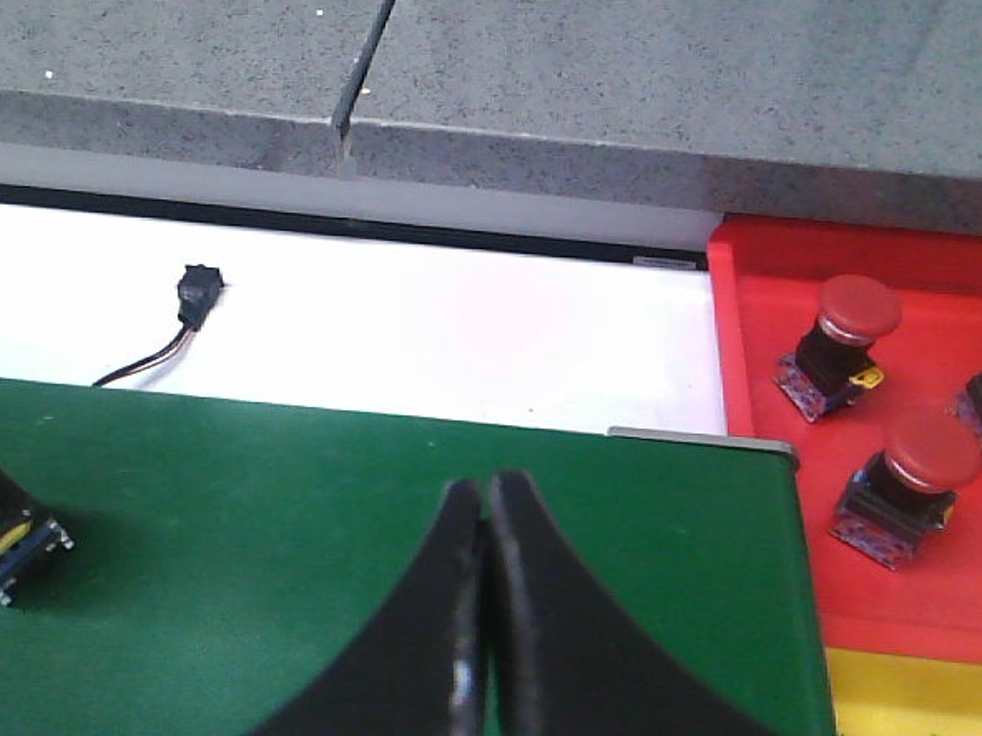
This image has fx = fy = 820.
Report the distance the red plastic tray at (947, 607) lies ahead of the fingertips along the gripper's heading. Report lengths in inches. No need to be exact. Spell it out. Eight inches.
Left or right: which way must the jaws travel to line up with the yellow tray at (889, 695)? Right.
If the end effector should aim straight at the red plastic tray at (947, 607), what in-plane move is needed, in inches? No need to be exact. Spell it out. Eight inches right and seven inches down.
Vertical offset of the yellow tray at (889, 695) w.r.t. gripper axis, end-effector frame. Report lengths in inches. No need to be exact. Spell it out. Seven inches down.
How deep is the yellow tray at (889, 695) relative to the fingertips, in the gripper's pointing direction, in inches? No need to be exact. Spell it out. Six inches.
